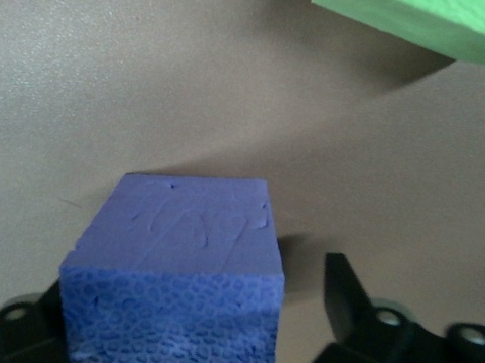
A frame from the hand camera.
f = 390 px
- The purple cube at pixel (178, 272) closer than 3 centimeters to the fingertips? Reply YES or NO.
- NO
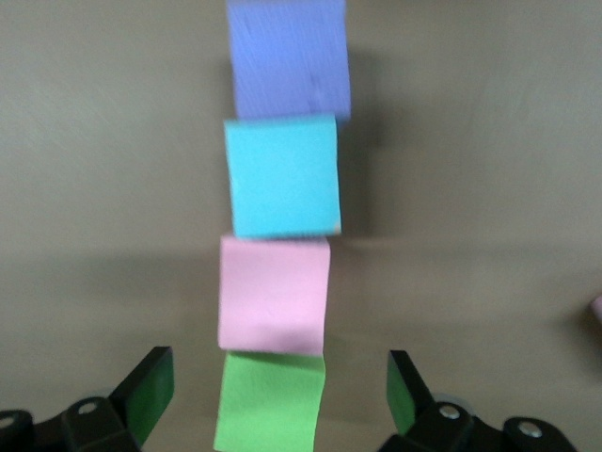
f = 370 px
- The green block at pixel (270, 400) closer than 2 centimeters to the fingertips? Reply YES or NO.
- NO
